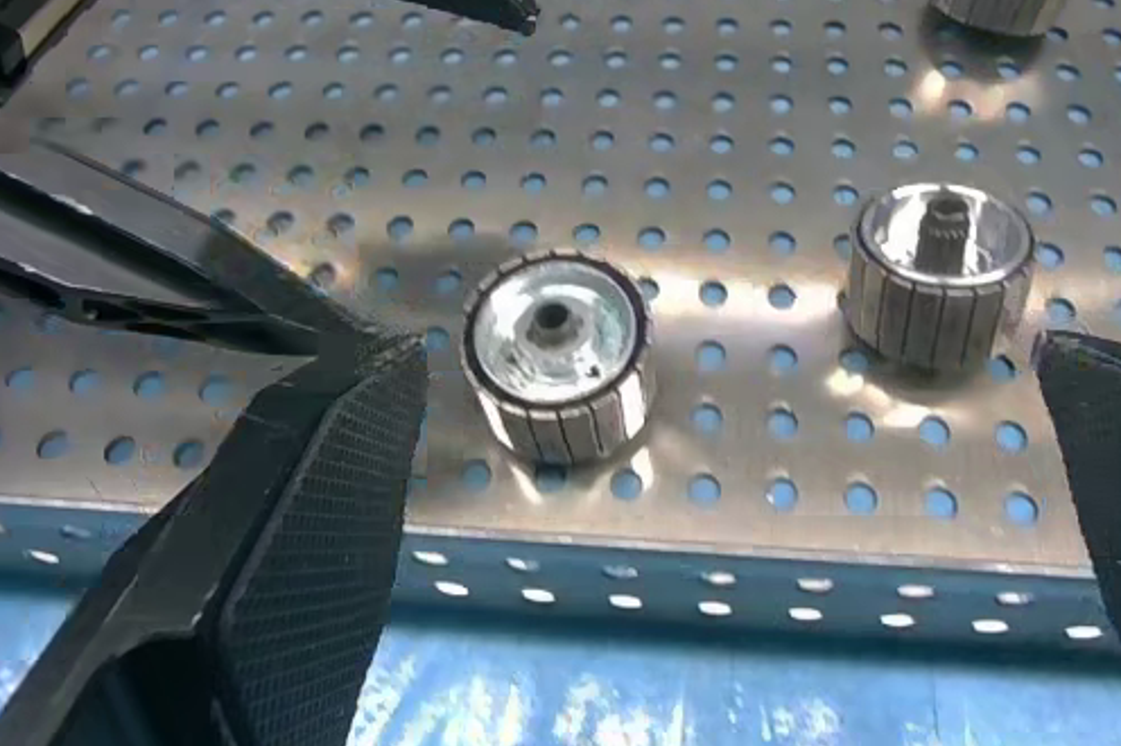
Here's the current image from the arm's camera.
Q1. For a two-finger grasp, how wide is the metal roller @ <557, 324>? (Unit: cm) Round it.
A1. 4 cm.

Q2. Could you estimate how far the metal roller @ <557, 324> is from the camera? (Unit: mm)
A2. 170 mm.

